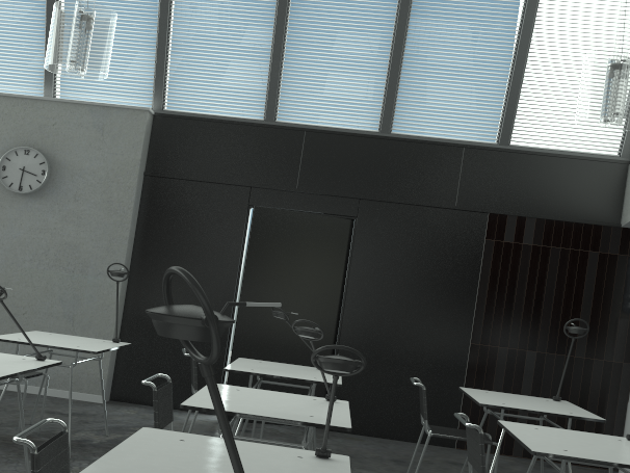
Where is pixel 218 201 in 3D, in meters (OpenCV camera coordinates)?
(-0.83, -0.31, 7.93)

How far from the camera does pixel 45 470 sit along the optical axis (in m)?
2.47

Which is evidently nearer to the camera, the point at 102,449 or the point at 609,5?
the point at 102,449

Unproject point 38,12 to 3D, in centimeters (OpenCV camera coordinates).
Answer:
(-239, -194, 787)

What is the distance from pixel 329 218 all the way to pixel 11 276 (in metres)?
2.76

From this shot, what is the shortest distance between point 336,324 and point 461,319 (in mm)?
1038

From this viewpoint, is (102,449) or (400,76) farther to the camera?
(400,76)

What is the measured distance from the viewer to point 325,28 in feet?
25.5

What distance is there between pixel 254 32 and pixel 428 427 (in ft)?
12.4

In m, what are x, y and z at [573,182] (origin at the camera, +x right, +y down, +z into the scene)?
(2.13, -0.44, 7.85)

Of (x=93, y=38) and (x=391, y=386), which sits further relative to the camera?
(x=391, y=386)

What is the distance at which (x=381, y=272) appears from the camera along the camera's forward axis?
7854mm

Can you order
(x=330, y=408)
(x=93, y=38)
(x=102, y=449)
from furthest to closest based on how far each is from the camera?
(x=102, y=449)
(x=93, y=38)
(x=330, y=408)

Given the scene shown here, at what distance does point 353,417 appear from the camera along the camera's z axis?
7.81m

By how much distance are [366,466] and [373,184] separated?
8.21ft

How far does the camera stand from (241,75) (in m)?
7.91

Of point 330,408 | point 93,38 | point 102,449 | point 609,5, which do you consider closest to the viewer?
point 330,408

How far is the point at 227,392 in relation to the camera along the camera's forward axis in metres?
4.29

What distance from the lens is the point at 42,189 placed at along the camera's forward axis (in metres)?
7.75

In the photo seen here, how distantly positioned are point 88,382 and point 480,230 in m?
3.53

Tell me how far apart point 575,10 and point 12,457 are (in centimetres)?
544

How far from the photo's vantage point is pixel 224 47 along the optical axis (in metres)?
7.85

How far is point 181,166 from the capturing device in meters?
7.94
